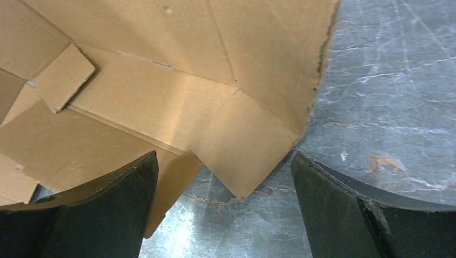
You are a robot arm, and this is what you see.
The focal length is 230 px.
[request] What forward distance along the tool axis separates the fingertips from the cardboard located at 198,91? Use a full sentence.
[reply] Along the gripper's pointing direction, the cardboard located at 198,91 lies ahead of the fingertips by 5.6 cm.
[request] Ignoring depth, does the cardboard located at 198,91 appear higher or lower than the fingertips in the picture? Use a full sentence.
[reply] The cardboard located at 198,91 is higher in the picture.
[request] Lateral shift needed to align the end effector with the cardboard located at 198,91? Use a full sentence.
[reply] The off-center distance of the cardboard located at 198,91 from the gripper centerline is 2.0 cm to the left.
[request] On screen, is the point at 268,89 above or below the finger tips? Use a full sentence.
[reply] The point at 268,89 appears above the finger tips in the picture.
